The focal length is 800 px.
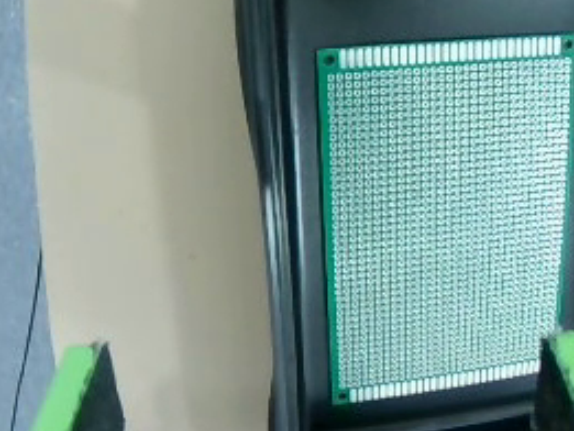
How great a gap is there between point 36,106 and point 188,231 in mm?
58

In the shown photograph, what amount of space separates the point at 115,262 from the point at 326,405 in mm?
86

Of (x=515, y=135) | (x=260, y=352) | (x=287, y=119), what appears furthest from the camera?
(x=260, y=352)

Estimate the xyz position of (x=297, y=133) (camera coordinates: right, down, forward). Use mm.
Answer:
(3, -23, 224)

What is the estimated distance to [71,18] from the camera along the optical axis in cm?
20.7

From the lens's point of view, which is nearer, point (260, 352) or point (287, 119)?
point (287, 119)

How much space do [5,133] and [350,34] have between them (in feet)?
3.246

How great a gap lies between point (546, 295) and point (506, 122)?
0.065 m

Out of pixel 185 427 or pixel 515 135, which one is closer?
pixel 515 135

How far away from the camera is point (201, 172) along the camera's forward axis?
228 millimetres

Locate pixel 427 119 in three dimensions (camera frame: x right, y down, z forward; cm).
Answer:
(4.1, -2.8, 22.8)

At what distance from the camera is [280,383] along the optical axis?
0.727 feet

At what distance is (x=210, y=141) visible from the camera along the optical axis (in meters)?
0.225

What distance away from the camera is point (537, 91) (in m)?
0.229

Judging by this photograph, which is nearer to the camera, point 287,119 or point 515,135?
point 287,119

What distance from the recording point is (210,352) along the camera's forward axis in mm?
252

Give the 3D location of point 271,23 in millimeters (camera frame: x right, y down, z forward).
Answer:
(-4, -46, 185)

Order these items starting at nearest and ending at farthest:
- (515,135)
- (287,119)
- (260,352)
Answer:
(287,119)
(515,135)
(260,352)

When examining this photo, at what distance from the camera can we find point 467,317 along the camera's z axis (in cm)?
25.6

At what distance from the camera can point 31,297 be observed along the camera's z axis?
1.209m

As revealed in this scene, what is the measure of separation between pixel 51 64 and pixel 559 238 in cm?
16.7

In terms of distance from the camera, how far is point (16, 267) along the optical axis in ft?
3.897

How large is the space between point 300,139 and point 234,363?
0.078 meters
